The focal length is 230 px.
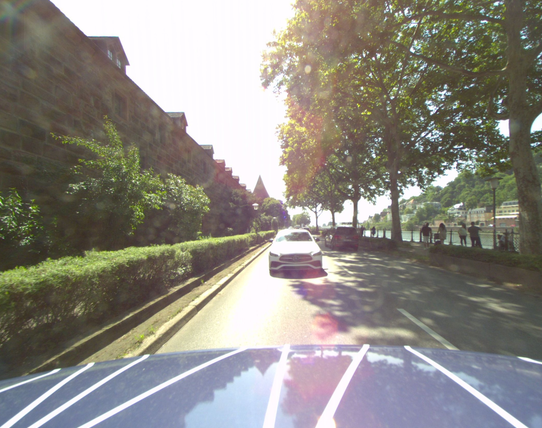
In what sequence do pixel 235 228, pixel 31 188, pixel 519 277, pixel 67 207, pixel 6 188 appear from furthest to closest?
pixel 235 228 > pixel 67 207 > pixel 31 188 > pixel 6 188 > pixel 519 277

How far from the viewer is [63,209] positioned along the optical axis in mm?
7512

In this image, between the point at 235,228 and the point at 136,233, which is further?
the point at 235,228

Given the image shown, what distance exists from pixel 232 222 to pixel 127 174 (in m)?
21.8

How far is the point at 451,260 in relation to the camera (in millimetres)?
8141

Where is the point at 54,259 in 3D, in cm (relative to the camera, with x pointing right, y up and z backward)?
(-554, -120, -641)

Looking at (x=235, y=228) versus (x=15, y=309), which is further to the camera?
(x=235, y=228)

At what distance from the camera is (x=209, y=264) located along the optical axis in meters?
7.16

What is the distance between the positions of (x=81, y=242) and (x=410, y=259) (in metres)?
14.3

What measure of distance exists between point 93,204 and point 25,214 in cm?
140

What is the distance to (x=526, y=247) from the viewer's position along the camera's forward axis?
7072mm

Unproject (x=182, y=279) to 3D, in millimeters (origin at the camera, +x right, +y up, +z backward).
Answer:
(-2072, -1556, -5622)

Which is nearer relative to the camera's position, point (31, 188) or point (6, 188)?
point (6, 188)

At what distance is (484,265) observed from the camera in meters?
6.65

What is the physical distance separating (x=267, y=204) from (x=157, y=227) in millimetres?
60800

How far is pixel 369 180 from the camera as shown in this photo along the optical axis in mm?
34106

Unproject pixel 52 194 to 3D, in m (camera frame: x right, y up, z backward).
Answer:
(-6.42, 0.56, -7.50)

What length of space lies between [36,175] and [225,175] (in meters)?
24.1

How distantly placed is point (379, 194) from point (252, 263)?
3842 cm

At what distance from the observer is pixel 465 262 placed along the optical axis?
7.46 m

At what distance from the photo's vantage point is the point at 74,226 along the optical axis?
9169mm

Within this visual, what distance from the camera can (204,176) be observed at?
23567 mm

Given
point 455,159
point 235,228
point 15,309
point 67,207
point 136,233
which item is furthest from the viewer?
point 235,228
